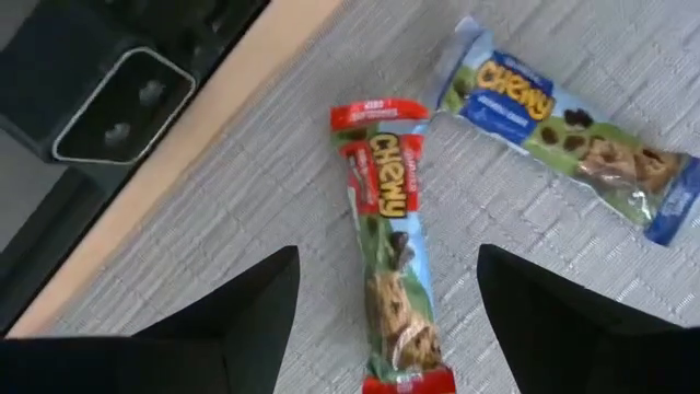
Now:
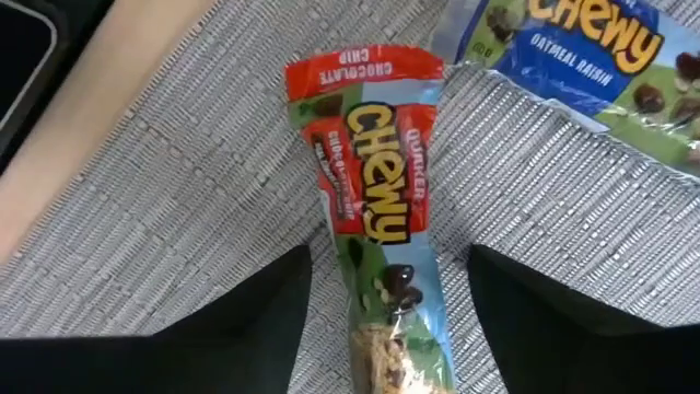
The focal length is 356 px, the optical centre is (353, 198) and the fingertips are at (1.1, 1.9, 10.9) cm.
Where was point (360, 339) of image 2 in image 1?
[374, 283]
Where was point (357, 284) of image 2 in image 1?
[372, 245]
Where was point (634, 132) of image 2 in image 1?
[545, 155]
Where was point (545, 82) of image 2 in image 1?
[489, 123]
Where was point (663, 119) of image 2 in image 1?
[559, 148]
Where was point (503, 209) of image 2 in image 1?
[468, 205]
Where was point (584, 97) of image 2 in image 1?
[513, 133]
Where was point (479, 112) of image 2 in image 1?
[450, 141]
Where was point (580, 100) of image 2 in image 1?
[510, 134]
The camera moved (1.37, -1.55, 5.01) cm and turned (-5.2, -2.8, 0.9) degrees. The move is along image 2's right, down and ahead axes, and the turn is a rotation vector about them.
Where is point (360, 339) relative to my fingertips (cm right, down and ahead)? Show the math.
In image 1: (374, 283)
Lens distortion: small
Corrected for the turn = (374, 283) rotated by (5.2, 2.8, -0.9) degrees = (392, 249)
Shift in y = 249 - 339 = -90 px
Pixels from centre = 249 - 198 = 51 px
Depth = (focal length * move down - pixels from centre * move ahead) / shift = (356 * (-1.55) - 51 * 5.01) / (-90) = (-551.8 - 255.51) / (-90) = -807.31 / (-90) = 9.0 cm
Right of the camera = (x - centre x) * depth / focal length = (360 - 353) * 9.0 / 356 = 0.2 cm
Down from the camera = (y - centre y) * depth / focal length = (339 - 198) * 9.0 / 356 = 3.6 cm
Offset = (right, down, depth) - fingertips = (0.2, 3.6, 9.0) - (1.1, 1.9, 10.9) = (-0.9, 1.7, -1.9) cm
Would the fingertips close on that exact spot? yes
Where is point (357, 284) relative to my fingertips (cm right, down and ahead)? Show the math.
In image 1: (372, 245)
Lens distortion: small
Corrected for the turn = (372, 245) rotated by (5.2, 2.8, -0.9) degrees = (390, 212)
Shift in y = 212 - 284 = -72 px
Pixels from centre = 212 - 198 = 14 px
Depth = (focal length * move down - pixels from centre * move ahead) / shift = (356 * (-1.55) - 14 * 5.01) / (-72) = (-551.8 - 70.14) / (-72) = -621.94 / (-72) = 8.6 cm
Right of the camera = (x - centre x) * depth / focal length = (357 - 353) * 8.6 / 356 = 0.1 cm
Down from the camera = (y - centre y) * depth / focal length = (284 - 198) * 8.6 / 356 = 2.1 cm
Offset = (right, down, depth) - fingertips = (0.1, 2.1, 8.6) - (1.1, 1.9, 10.9) = (-1.0, 0.2, -2.3) cm
Would the fingertips close on that exact spot? yes
